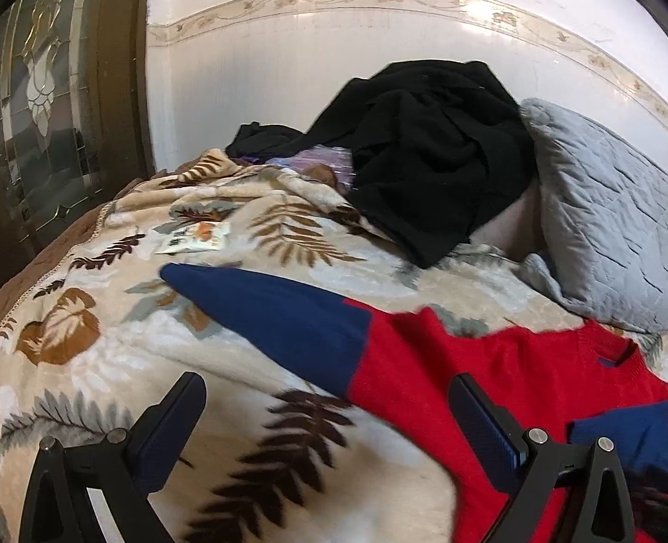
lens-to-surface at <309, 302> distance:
26.0 cm
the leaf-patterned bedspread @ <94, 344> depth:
20.0 cm
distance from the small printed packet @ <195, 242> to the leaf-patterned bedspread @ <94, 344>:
19.0 cm
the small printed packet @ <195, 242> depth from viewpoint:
34.9 cm
